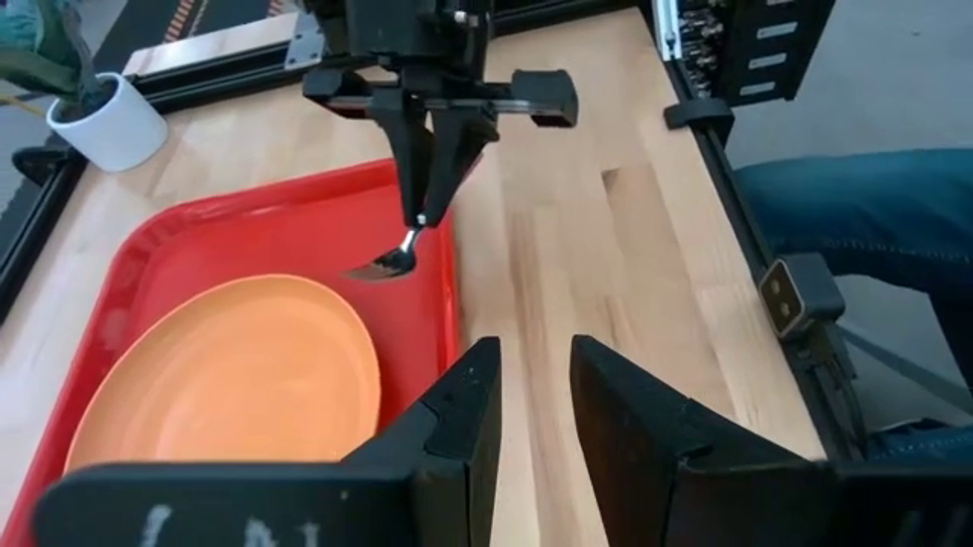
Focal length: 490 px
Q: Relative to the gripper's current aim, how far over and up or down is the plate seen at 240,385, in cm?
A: 22.1 left, 16.9 down
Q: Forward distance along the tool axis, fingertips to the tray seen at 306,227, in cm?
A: 38.7
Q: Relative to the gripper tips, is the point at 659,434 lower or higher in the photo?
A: lower
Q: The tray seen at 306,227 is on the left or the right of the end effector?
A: left
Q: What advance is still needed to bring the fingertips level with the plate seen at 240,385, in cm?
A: 25.8
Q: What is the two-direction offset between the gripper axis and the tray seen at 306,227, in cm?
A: 19.8 left, 6.5 down
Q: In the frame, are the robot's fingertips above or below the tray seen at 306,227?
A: below
